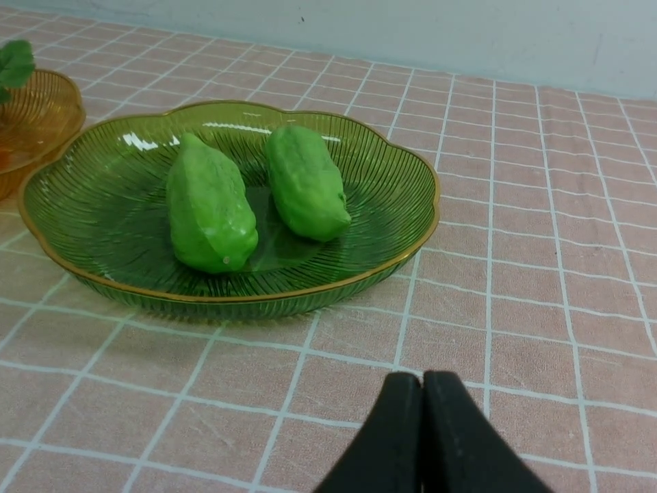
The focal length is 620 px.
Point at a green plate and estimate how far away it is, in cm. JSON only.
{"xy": [86, 205], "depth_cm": 39.7}
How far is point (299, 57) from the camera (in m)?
0.72
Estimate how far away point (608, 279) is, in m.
0.42
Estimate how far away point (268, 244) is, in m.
0.41
